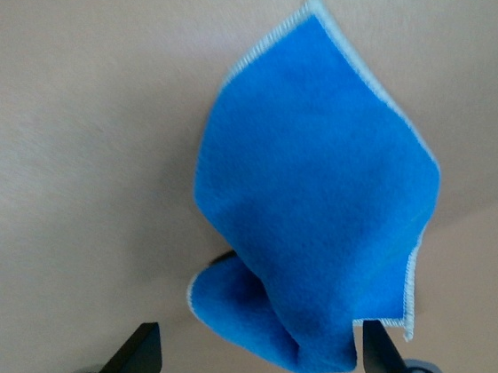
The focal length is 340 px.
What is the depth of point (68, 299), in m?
0.22
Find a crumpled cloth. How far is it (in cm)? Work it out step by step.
Pixel: (320, 201)
Edges: (282, 367), (344, 37)
Size in the image = √((344 - 282)² + (367 - 37)²) = 336 px
True size ≈ 16.0 cm
Distance from the camera = focal length × true size / size in the image = 340 × 16.0 / 336 = 16.2 cm
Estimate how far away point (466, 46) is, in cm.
17.8
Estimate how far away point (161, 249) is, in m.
0.21
